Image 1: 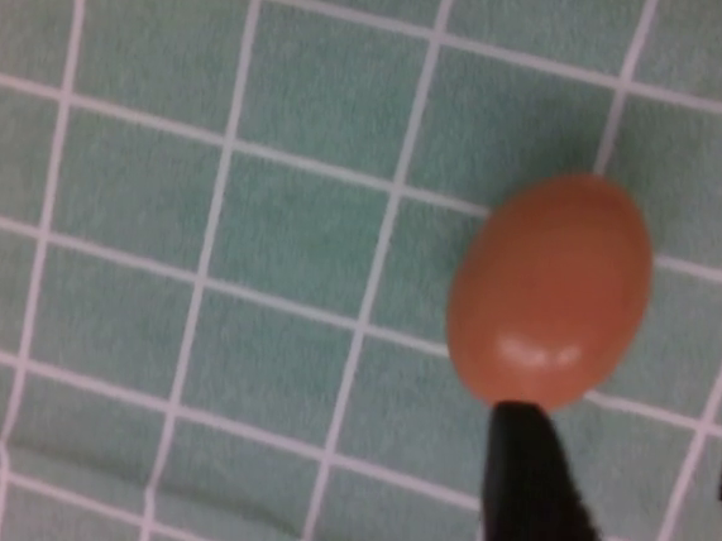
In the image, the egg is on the right.
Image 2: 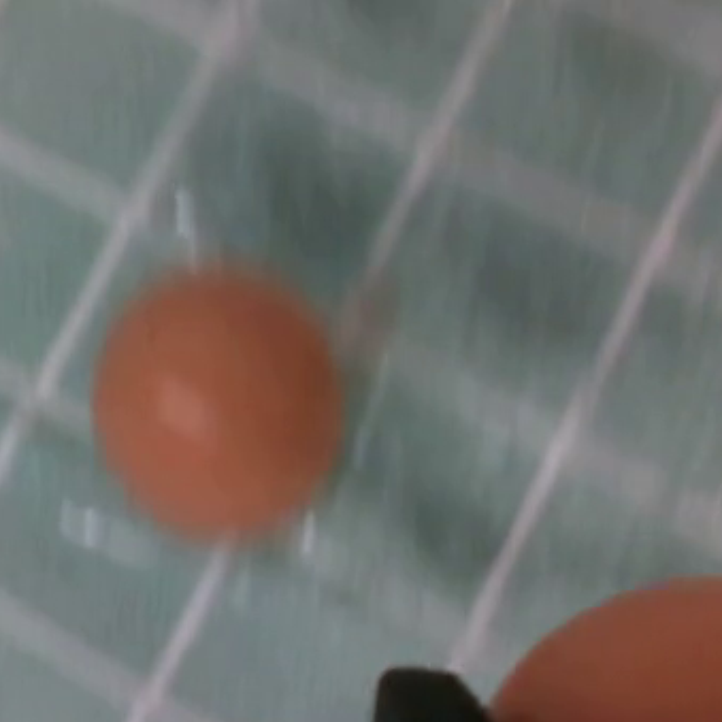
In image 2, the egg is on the left.
